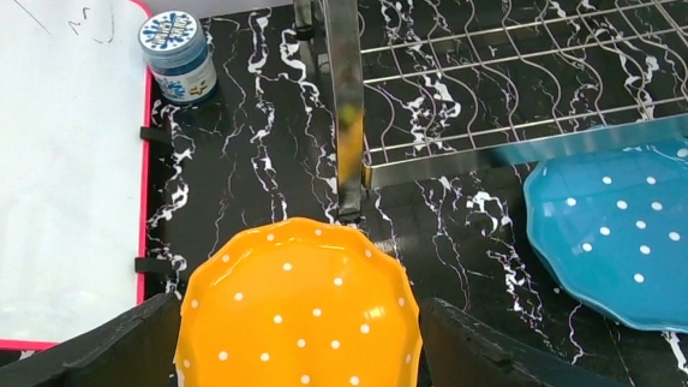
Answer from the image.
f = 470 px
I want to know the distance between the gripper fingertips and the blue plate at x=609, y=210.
37 cm
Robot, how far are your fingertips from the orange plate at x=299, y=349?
23 cm
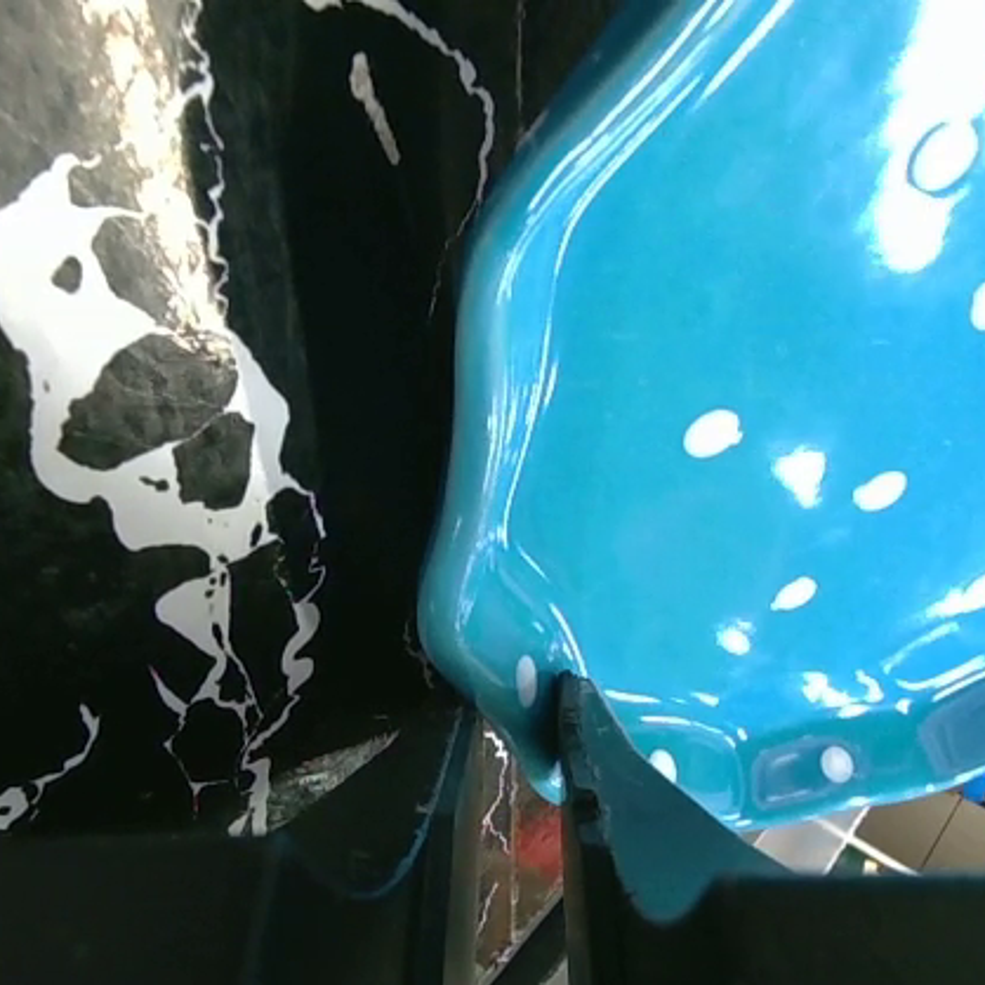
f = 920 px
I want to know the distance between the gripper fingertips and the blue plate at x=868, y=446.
7 cm
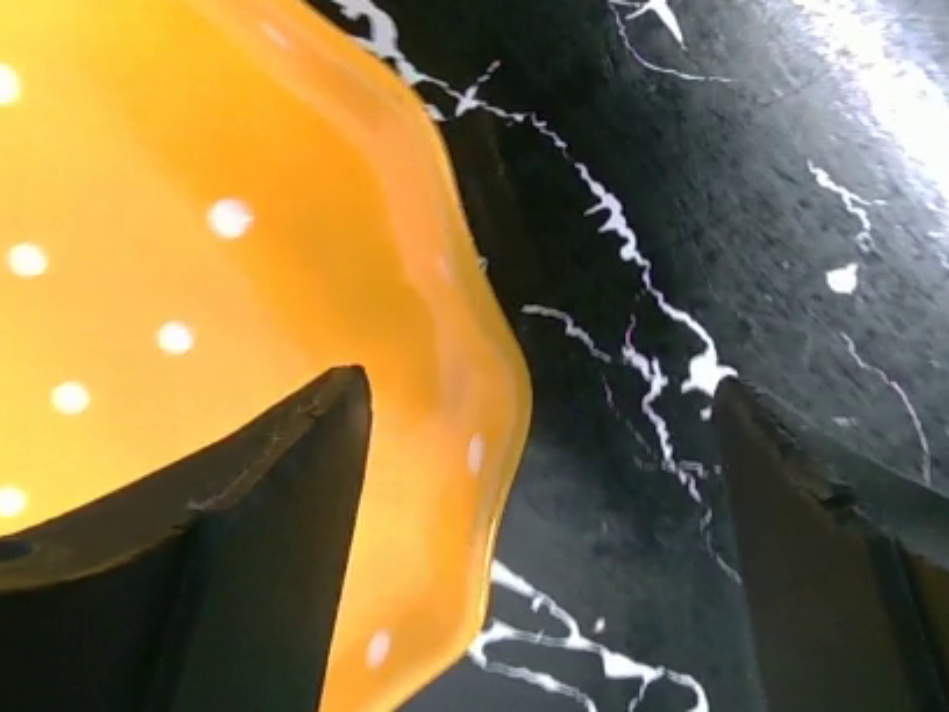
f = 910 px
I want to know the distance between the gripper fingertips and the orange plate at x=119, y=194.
8 cm
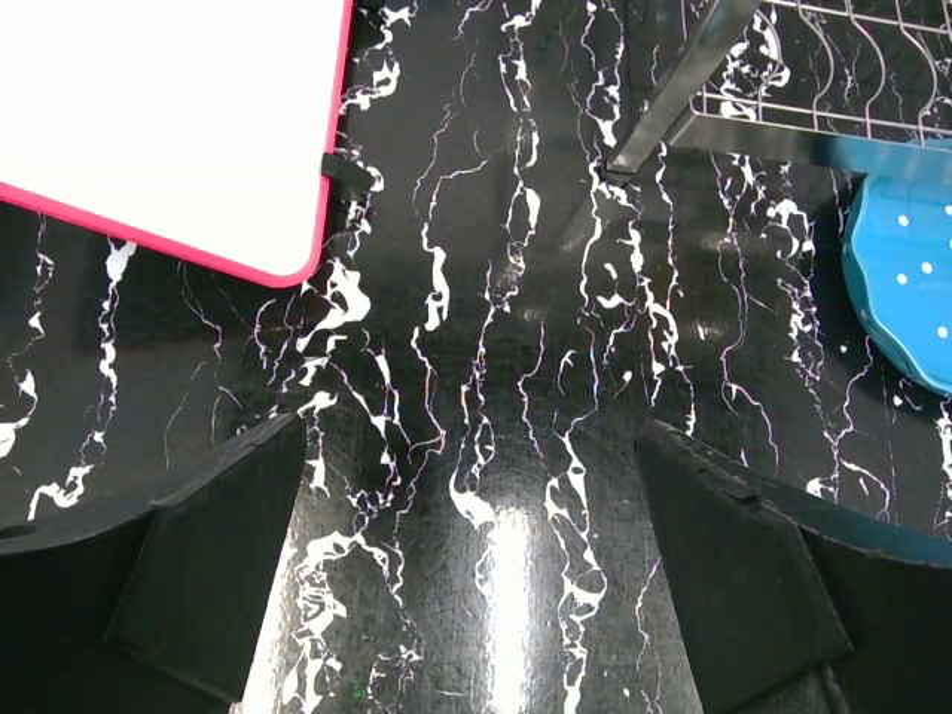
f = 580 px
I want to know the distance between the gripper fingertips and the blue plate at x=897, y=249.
39 cm
